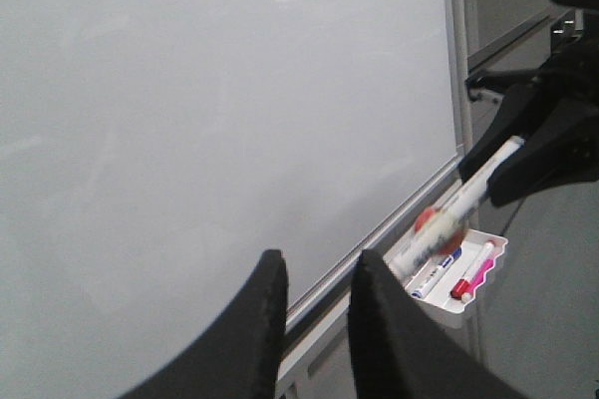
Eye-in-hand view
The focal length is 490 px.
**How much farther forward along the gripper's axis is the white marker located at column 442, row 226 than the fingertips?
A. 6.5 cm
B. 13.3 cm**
B

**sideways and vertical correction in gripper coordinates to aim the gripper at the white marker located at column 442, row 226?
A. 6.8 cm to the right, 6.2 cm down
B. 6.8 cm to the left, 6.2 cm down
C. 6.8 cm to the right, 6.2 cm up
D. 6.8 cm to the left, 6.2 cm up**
A

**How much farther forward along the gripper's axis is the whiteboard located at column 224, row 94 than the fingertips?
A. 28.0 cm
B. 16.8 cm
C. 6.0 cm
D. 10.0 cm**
A

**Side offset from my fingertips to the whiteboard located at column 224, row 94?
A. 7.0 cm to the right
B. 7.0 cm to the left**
B

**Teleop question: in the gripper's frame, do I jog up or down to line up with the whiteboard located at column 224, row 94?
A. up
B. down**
B

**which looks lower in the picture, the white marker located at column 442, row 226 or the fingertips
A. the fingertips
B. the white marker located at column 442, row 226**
A

